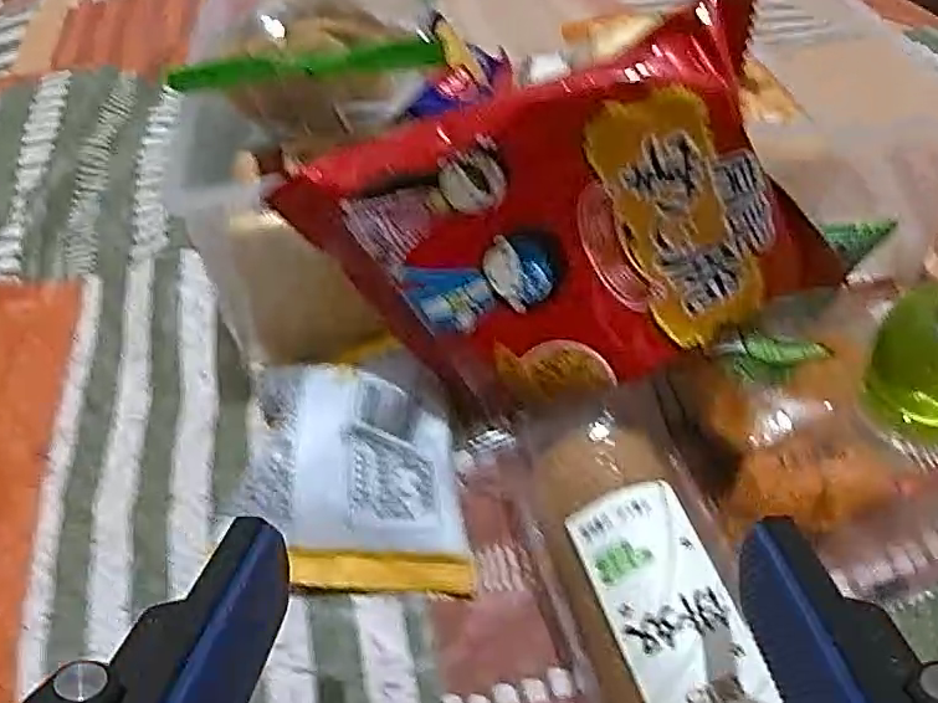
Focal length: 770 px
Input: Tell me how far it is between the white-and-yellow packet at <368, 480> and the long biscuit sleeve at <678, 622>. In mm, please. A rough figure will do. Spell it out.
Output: eighty-three millimetres
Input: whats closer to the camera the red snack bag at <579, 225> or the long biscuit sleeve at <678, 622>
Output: the long biscuit sleeve
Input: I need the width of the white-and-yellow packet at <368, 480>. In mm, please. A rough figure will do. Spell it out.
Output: fifty-three millimetres
